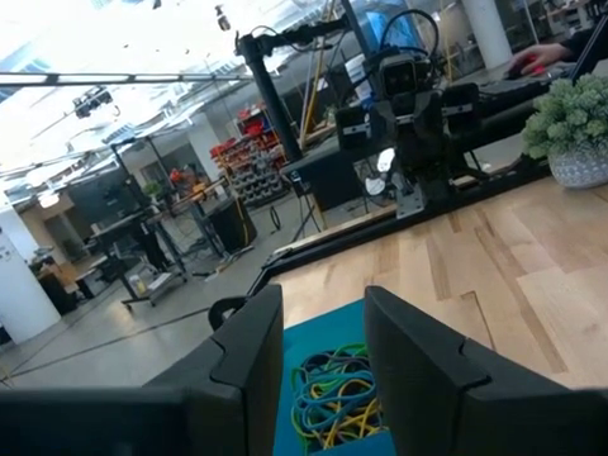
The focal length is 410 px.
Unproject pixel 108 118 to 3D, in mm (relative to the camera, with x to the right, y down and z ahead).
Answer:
(-2070, -1157, 4244)

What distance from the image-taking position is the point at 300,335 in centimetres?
38.4

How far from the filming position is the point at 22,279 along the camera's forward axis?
398.4 cm

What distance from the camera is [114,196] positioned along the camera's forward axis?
4.159m

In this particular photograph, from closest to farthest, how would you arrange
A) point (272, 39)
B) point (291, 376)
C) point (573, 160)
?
point (291, 376)
point (573, 160)
point (272, 39)

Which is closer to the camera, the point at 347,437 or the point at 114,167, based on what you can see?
the point at 347,437

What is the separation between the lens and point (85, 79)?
12.875 feet

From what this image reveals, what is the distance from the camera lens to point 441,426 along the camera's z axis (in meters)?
0.065

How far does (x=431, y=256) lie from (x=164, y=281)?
357.0 centimetres

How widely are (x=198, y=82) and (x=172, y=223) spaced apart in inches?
60.84

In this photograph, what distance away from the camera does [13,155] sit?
403.9cm

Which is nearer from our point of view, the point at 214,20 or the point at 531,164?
the point at 531,164

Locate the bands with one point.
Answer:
(337, 389)

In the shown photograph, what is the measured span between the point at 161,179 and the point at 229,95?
1.154 m

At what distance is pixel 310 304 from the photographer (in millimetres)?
494

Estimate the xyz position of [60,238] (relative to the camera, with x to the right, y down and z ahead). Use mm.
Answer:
(-2604, 115, 4249)

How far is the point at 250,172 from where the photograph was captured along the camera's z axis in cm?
389.5

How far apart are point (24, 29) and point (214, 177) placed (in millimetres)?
1982
